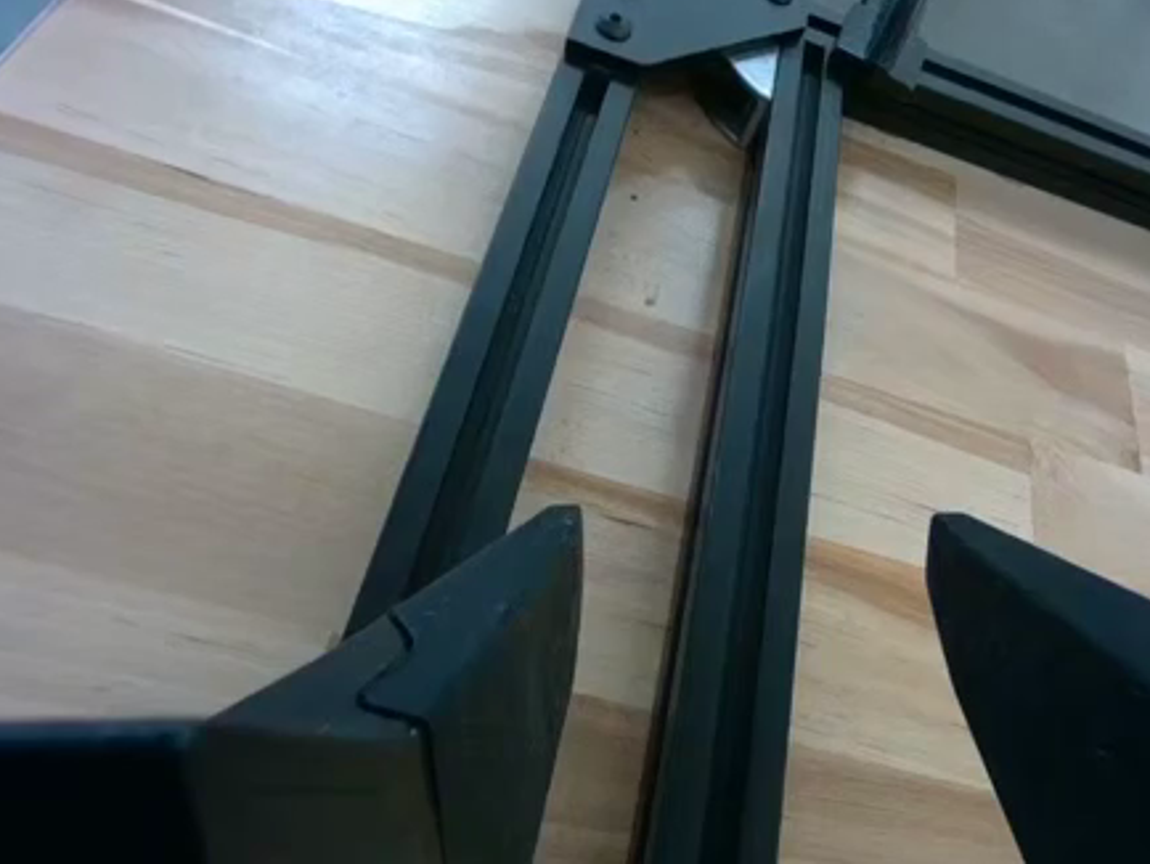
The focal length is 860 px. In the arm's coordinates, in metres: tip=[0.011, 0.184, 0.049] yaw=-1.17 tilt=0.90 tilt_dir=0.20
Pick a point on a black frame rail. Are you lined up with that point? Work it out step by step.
Black frame rail: at (737, 308)
Where the gripper would land, going straight down: (676, 634)
Gap right in the picture ≈ 0.012 m
Gap up in the picture ≈ 0.070 m
Picture right, in the arm's axes = (cos(yaw), sin(yaw)) = (cos(-1.17), sin(-1.17)) = (0.390, -0.921)
Picture up, in the arm's axes = (-sin(yaw), cos(yaw)) = (0.921, 0.390)
Move = gap right × picture right + gap up × picture up = 0.012 × (0.390, -0.921) + 0.070 × (0.921, 0.390) = (0.069, 0.016) m
Goal = tip + move = (0.011, 0.184) + (0.069, 0.016) = (0.080, 0.200) m
Distance to move = √(0.069² + 0.016²) = 0.071 m
Lined up (within 0.02 m)? 0.071 ≥ 0.02, so no
